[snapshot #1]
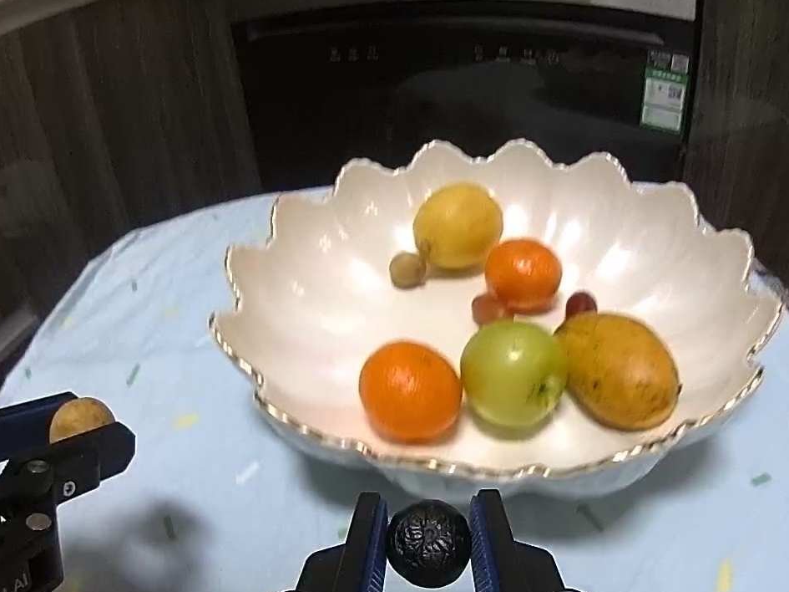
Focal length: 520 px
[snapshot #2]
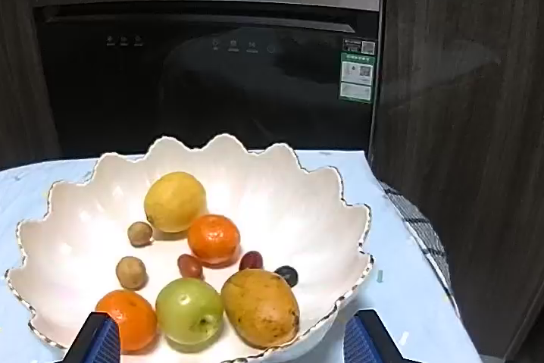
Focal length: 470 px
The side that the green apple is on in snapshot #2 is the left.
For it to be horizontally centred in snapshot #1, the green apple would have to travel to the left.
